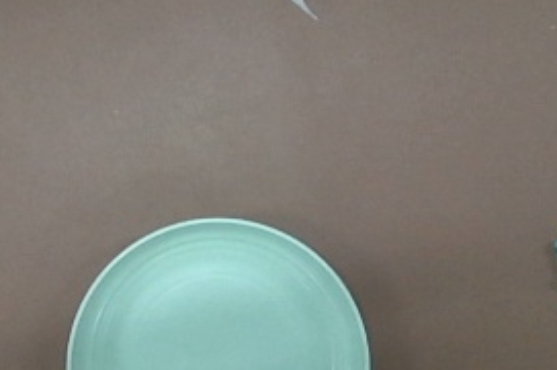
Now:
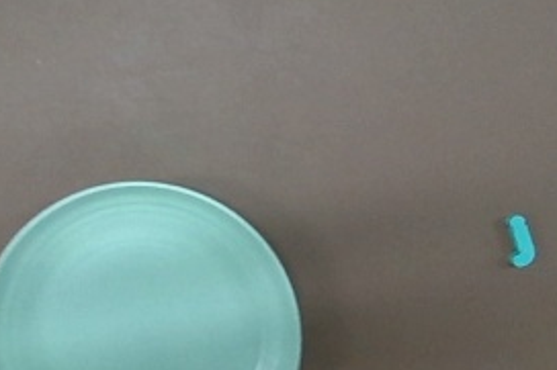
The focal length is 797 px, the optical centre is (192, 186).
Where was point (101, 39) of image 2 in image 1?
[173, 90]
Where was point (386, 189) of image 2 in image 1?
[441, 218]
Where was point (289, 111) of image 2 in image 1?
[348, 149]
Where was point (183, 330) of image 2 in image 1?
[257, 357]
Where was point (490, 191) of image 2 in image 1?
[539, 216]
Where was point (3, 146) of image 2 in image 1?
[85, 190]
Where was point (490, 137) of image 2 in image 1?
[536, 167]
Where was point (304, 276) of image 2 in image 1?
[368, 303]
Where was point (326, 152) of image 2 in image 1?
[384, 186]
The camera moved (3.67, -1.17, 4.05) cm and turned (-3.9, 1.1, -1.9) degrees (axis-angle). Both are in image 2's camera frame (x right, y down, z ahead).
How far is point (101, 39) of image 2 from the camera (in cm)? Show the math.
Same point in image 1: (173, 90)
Lens distortion: small
Without the rotation = (173, 90) rotated by (3.9, -1.1, 1.9) degrees = (162, 34)
Disparity in x = 162 - 101 = 61 px
Pixels from centre = 162 - 192 = -30 px
Depth = (focal length * move right - pixels from centre * move ahead) / disparity = (797 * 3.67 - (-30) * 4.05) / 61 = (2924.99 - (-121.5)) / 61 = 3046.49 / 61 = 49.9 cm
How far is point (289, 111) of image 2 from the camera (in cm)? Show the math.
Same point in image 1: (348, 149)
Lens distortion: small
Without the rotation = (348, 149) rotated by (3.9, -1.1, 1.9) degrees = (335, 100)
Disparity in x = 335 - 289 = 46 px
Pixels from centre = 335 - 192 = 143 px
Depth = (focal length * move right - pixels from centre * move ahead) / disparity = (797 * 3.67 - 143 * 4.05) / 46 = (2924.99 - 579.15) / 46 = 2345.84 / 46 = 51.0 cm
